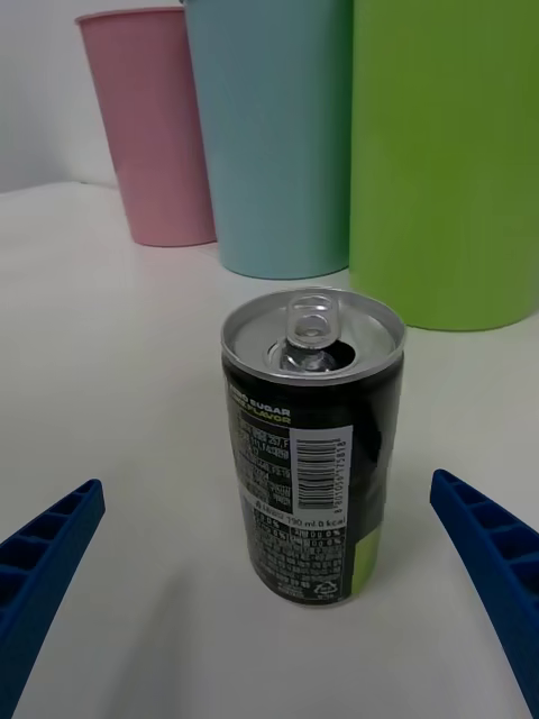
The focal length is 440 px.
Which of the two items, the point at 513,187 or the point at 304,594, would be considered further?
the point at 513,187

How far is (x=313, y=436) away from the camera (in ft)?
0.377

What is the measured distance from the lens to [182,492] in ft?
0.689

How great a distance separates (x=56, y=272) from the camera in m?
0.472

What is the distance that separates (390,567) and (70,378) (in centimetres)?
23.2

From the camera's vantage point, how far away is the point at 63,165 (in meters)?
0.890

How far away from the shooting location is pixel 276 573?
15.6 centimetres

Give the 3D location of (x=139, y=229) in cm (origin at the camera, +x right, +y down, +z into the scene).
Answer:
(-14.6, -15.6, 51.6)

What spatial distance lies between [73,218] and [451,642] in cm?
69.2

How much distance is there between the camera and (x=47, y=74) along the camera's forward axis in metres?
0.777

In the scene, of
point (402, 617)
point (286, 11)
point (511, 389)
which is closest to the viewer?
point (402, 617)

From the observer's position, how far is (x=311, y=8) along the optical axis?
0.981ft

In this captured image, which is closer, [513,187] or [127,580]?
[127,580]

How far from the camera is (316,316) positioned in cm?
13.3

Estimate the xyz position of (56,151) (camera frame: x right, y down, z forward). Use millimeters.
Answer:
(-419, -427, 880)

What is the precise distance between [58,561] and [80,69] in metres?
0.848

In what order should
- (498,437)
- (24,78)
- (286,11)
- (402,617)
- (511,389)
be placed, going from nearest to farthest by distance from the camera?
(402,617)
(498,437)
(511,389)
(286,11)
(24,78)

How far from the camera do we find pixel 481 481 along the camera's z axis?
0.672 feet

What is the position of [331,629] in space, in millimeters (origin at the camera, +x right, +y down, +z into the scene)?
(24, 94, 154)

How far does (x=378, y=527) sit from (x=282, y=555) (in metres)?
0.036

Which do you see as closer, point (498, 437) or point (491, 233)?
point (498, 437)

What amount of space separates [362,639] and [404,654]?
0.014 meters

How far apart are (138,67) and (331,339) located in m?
0.421
